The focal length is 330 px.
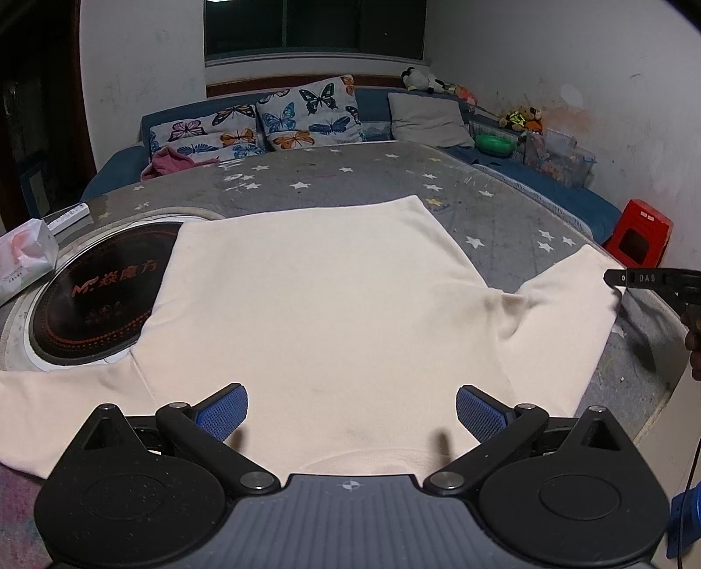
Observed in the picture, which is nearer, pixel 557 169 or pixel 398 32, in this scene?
pixel 557 169

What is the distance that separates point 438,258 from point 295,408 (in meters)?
0.191

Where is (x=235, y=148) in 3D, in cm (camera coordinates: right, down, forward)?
(-60.9, -83.5, 147.5)

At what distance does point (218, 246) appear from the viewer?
0.303 m

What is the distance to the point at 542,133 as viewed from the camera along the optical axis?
1673 millimetres

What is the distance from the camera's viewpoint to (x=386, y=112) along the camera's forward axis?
190.2 centimetres

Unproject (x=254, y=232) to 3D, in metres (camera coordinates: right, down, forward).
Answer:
(-0.102, -0.079, 0.322)

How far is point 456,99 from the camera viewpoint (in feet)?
6.667

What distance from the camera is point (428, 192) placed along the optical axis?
1.441ft

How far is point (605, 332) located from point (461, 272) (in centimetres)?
15.0

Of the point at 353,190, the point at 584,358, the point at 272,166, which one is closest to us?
the point at 584,358

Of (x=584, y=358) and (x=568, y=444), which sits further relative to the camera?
(x=584, y=358)

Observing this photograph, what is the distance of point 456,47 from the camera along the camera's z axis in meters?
2.052

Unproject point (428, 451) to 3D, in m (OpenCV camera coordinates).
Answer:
(0.040, 0.075, 0.156)

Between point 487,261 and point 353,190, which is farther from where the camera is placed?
point 353,190

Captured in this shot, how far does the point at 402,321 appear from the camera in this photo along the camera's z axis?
231 mm

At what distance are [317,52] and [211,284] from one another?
2640 mm

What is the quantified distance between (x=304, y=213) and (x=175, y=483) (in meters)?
0.333

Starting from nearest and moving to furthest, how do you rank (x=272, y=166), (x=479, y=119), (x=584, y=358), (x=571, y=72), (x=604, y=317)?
(x=584, y=358) < (x=604, y=317) < (x=272, y=166) < (x=571, y=72) < (x=479, y=119)

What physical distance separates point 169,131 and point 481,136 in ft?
6.389

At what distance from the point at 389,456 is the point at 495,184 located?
0.507m

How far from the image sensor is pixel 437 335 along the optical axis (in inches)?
8.60

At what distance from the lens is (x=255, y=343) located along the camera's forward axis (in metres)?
0.211
